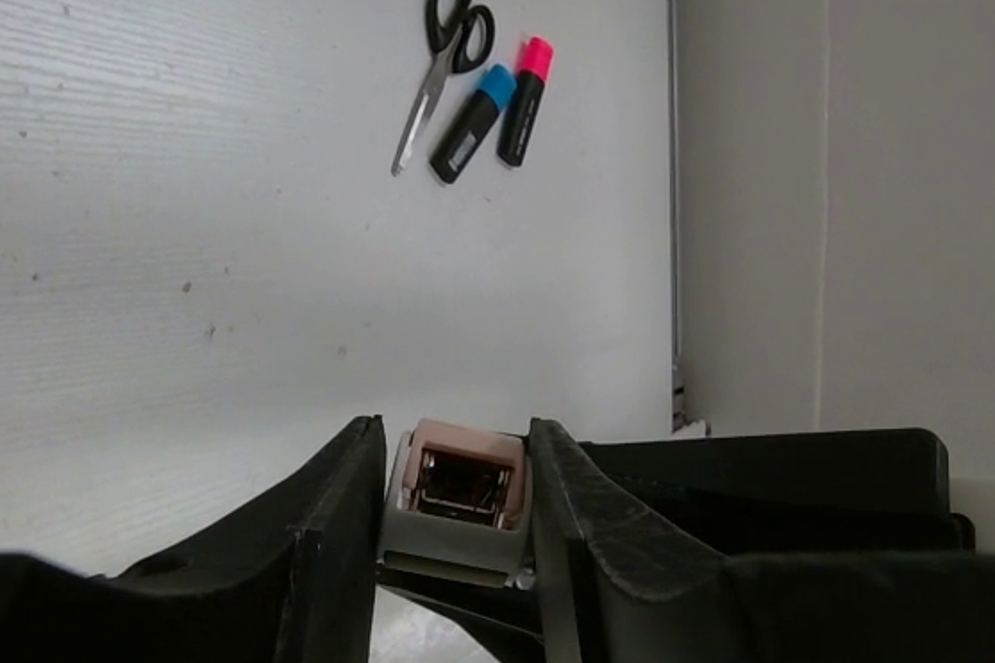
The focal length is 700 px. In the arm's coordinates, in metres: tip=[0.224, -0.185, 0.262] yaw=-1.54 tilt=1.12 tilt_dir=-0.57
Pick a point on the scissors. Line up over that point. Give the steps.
Scissors: at (449, 36)
Spot straight below the gripper: (48, 376)
Offset right in the image ~ 0.255 m
Offset up in the image ~ 0.224 m
Image right, in the arm's axes = (cos(yaw), sin(yaw)) = (cos(-1.54), sin(-1.54)) = (0.031, -1.000)
Image up, in the arm's axes = (-sin(yaw), cos(yaw)) = (1.000, 0.031)
Move = offset right * image right + offset up * image up = 0.255 * (0.031, -1.000) + 0.224 * (1.000, 0.031) = (0.232, -0.248) m
New position = tip + move = (0.224, -0.185) + (0.232, -0.248) = (0.456, -0.433) m
Distance to move = sqrt(0.232**2 + (-0.248)**2) = 0.340 m
Lined up before the move (within 0.02 m)? 0.340 >= 0.02, so no
